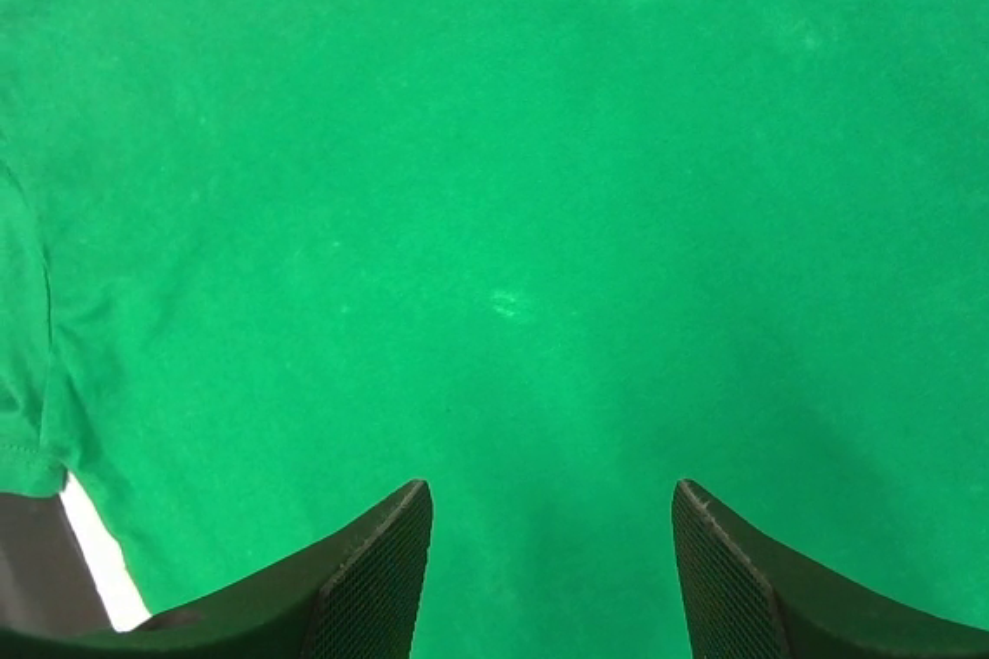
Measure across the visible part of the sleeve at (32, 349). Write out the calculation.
Physical span ≈ 12.5 cm
Edges: (32, 219), (32, 495)
Apparent span = 495 - 219 = 276 px
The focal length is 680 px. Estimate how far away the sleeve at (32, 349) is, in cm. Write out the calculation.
Depth = focal length · physical span / apparent span = 680 · 12.5 / 276 = 30.8 cm
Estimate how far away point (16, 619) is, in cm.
32.3
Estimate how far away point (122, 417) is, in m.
0.292
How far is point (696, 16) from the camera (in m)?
0.214
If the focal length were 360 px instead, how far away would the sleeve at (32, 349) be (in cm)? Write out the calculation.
Depth = focal length · physical span / apparent span = 360 · 12.5 / 276 = 16.3 cm
